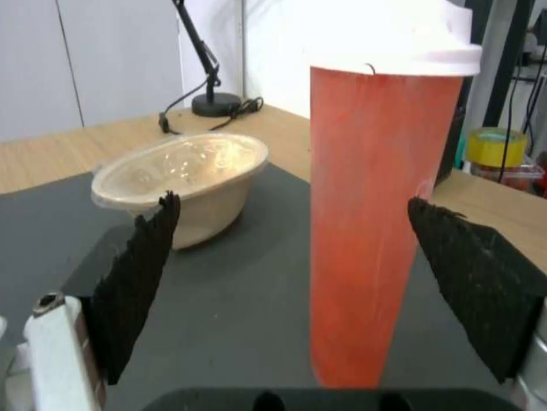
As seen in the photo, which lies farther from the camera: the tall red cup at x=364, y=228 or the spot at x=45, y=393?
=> the tall red cup at x=364, y=228
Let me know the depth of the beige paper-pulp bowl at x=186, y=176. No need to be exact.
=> 40 centimetres
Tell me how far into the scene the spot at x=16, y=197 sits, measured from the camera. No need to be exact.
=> 44 centimetres
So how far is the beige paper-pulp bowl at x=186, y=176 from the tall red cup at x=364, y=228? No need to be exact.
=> 31 centimetres
